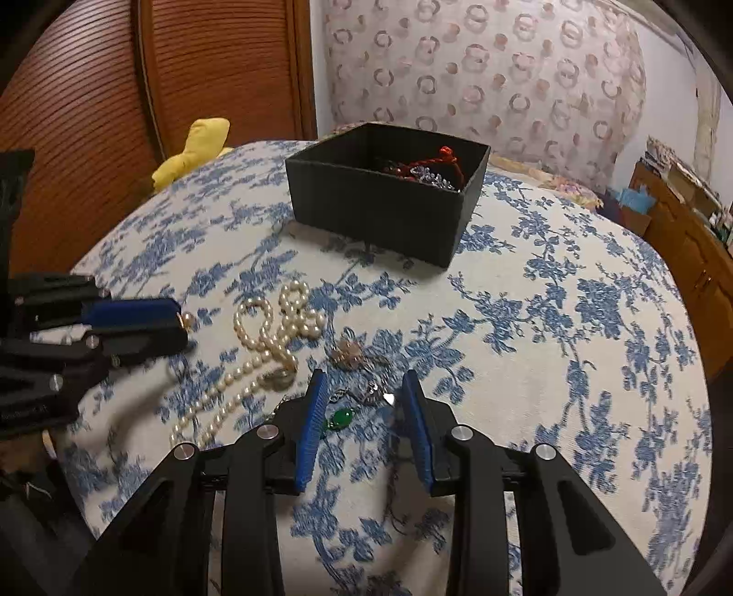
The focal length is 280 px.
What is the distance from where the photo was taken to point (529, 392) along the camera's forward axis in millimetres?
123

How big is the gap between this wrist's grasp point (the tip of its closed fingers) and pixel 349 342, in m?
0.023

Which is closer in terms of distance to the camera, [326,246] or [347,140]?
[326,246]

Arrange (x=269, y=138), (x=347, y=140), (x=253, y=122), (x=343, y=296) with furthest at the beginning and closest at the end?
1. (x=269, y=138)
2. (x=253, y=122)
3. (x=347, y=140)
4. (x=343, y=296)

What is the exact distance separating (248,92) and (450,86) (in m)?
1.385

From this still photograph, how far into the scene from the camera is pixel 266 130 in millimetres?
966

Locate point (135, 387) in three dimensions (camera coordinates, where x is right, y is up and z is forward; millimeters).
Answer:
(-139, -47, 124)

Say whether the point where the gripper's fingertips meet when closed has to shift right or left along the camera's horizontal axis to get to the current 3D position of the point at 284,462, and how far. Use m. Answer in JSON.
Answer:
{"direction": "left", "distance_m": 0.024}

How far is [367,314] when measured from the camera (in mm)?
158

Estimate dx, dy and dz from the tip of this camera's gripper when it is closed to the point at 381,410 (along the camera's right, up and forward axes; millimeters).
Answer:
(6, -9, -6)

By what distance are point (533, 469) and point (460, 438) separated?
0.025 metres

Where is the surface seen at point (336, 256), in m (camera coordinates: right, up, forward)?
(-0.019, 0.037, 0.191)

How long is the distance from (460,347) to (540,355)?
0.162ft

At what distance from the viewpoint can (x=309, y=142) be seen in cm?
37.5

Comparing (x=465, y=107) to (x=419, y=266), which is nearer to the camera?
(x=419, y=266)

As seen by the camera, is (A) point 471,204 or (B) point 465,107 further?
(B) point 465,107

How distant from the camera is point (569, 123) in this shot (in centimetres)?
118.2

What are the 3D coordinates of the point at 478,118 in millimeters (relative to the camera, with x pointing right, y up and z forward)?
(779, 1309, 1503)

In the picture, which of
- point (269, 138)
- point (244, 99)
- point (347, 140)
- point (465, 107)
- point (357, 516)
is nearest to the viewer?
point (357, 516)

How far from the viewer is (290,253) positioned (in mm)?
195

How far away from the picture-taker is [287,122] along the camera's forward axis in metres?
1.048

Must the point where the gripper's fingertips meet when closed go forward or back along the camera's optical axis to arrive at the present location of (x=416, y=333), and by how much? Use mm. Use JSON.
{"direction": "forward", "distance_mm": 21}

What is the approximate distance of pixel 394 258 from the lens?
19.0cm

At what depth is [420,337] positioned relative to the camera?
14.8cm

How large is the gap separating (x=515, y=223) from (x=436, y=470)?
228mm

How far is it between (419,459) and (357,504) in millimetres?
43

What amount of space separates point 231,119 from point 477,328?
1.094 meters
